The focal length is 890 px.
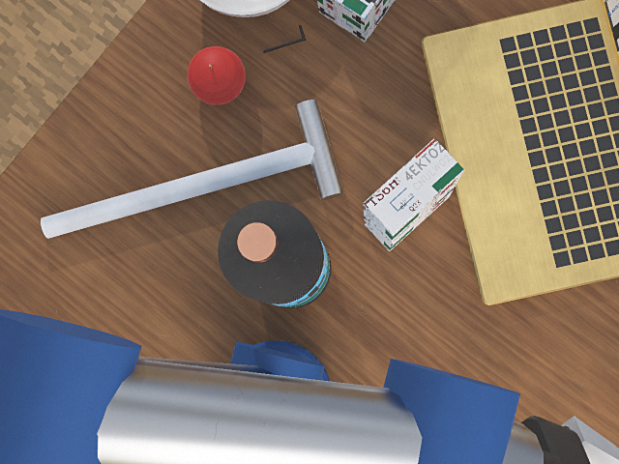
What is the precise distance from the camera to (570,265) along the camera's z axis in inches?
38.20

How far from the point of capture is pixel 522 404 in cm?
96.9

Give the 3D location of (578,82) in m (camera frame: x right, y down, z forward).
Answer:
(0.299, -0.166, 0.991)

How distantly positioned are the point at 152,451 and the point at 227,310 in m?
0.474

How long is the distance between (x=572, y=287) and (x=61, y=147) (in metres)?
0.600

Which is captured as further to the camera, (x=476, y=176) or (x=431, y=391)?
(x=476, y=176)

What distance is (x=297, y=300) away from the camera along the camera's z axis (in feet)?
2.789

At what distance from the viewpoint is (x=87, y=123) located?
1038 mm

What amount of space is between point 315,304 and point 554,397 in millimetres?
278

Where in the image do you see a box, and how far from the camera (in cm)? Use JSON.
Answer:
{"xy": [411, 194], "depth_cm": 82.7}

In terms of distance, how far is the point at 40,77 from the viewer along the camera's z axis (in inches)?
78.11

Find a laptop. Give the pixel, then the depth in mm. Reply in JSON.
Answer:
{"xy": [583, 141], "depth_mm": 983}

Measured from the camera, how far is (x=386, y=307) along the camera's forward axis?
0.991m

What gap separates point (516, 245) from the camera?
0.977m

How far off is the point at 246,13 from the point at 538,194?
0.377m

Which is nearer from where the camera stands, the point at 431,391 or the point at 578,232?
the point at 431,391

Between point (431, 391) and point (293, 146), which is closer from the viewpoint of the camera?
point (431, 391)

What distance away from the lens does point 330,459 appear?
0.562 meters

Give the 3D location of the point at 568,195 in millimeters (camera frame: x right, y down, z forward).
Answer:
(284, -40, 979)

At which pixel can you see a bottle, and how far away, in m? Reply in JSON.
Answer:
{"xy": [274, 255], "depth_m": 0.710}

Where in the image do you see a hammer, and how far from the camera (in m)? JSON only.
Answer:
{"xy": [216, 179], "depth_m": 0.994}
